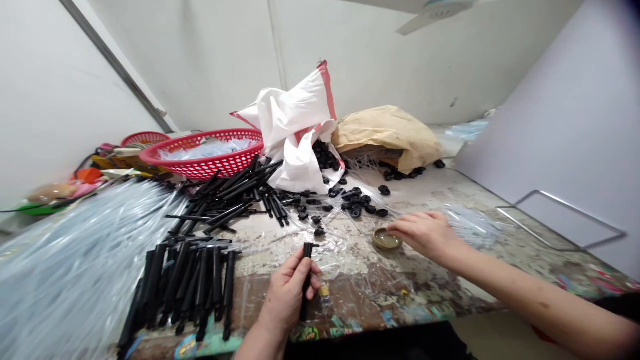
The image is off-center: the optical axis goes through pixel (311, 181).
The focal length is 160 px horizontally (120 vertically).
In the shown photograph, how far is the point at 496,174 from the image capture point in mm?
621

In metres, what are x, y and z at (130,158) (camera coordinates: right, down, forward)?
(-1.071, -0.182, 0.941)

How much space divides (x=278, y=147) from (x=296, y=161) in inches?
8.90

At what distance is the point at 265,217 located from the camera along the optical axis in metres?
0.481

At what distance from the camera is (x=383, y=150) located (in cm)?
79.5

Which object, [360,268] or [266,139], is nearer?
[360,268]

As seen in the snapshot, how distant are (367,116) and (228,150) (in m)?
0.782

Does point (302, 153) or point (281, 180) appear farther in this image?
point (281, 180)

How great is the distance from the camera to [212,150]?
81.2 cm

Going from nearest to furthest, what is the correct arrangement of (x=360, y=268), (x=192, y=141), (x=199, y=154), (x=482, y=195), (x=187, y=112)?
(x=360, y=268)
(x=482, y=195)
(x=199, y=154)
(x=192, y=141)
(x=187, y=112)

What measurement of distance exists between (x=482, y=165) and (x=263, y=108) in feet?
3.140

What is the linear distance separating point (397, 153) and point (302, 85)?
58.5 centimetres

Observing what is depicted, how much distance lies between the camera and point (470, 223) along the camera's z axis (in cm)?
44.1

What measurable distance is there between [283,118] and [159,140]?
45.09 inches

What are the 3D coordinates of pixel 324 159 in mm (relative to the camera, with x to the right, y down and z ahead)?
(61, -136, 714)

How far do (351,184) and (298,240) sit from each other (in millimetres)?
360

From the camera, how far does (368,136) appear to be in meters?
0.665

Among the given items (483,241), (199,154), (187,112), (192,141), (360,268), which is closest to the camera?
(360,268)

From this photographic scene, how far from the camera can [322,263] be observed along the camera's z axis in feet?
1.115

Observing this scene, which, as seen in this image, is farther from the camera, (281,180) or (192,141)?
(192,141)

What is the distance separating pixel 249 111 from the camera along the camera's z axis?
65.8 cm

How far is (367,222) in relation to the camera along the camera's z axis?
447 mm

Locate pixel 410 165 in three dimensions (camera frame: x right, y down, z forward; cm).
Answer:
(38.9, -8.5, 62.3)
